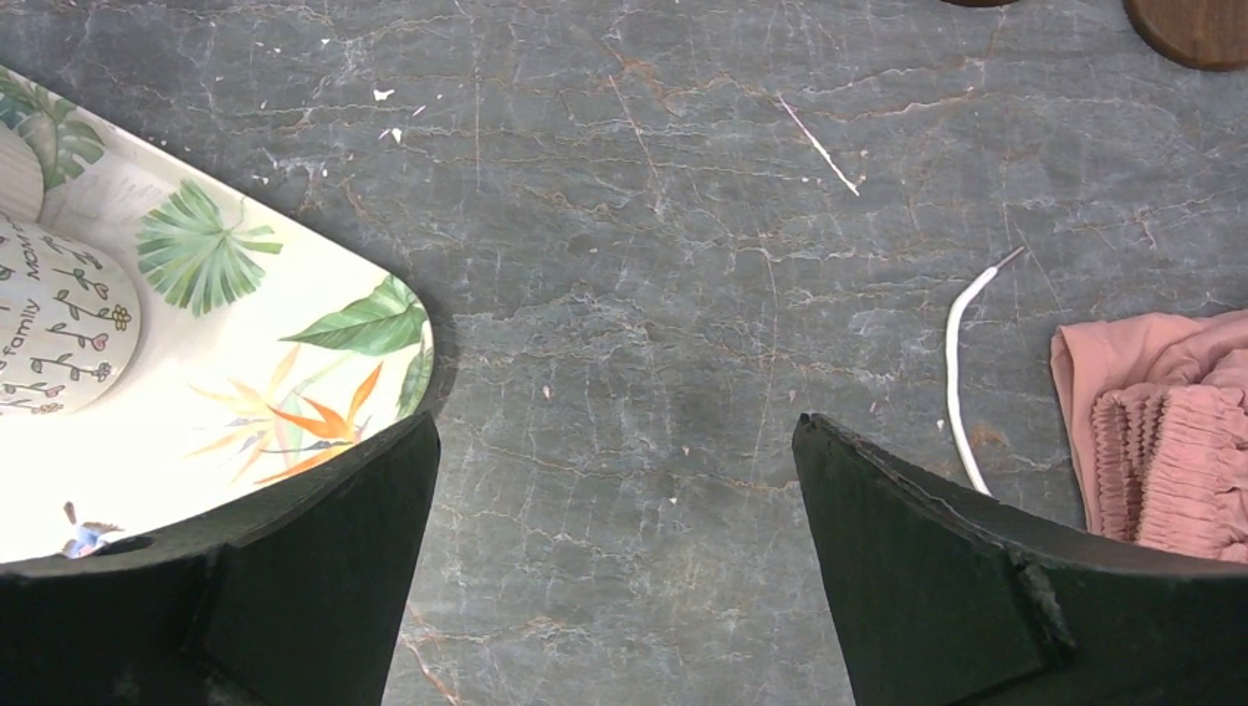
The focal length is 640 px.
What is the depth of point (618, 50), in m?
0.340
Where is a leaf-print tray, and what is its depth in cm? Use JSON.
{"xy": [283, 361], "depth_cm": 30.9}
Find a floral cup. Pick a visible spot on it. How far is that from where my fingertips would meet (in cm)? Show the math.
Where the fingertips would meet: at (613, 427), depth ≈ 15.0 cm
Floral cup: at (66, 290), depth ≈ 26.4 cm
Forward = object depth - fingertip depth = 26.4 - 15.0 = 11.4 cm
Right of the fingertips ≈ -23.0 cm
Down from the fingertips ≈ -4.4 cm
Distance = √(forward² + right² + down²) = √(11.4² + (-23.0)² + (-4.4)²) = 26.0 cm
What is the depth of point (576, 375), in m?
0.311
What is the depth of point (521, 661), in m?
0.290
